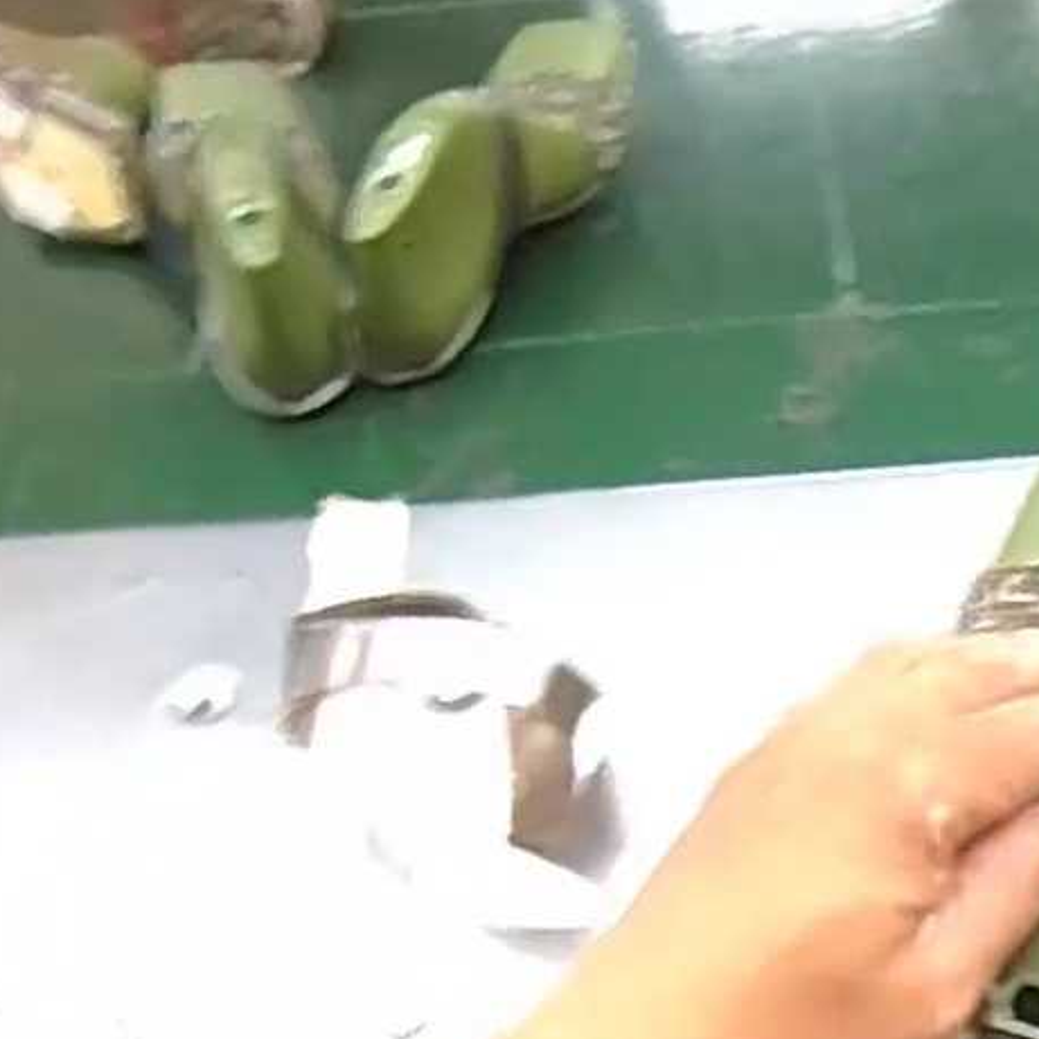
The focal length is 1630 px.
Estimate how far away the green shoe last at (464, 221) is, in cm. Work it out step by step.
Opposite edges: (630, 32), (357, 352)
Physical size ≈ 19.9 cm
Size in the image = sqrt((630 - 357)^2 + (352 - 32)^2) = 421 px
Distance = focal length * physical size / size in the image = 1630 * 19.9 / 421 = 77.0 cm
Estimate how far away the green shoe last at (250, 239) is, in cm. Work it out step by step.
Opposite edges: (207, 62), (313, 412)
Physical size ≈ 17.3 cm
Size in the image = sqrt((313 - 207)^2 + (412 - 62)^2) = 366 px
Distance = focal length * physical size / size in the image = 1630 * 17.3 / 366 = 77.0 cm
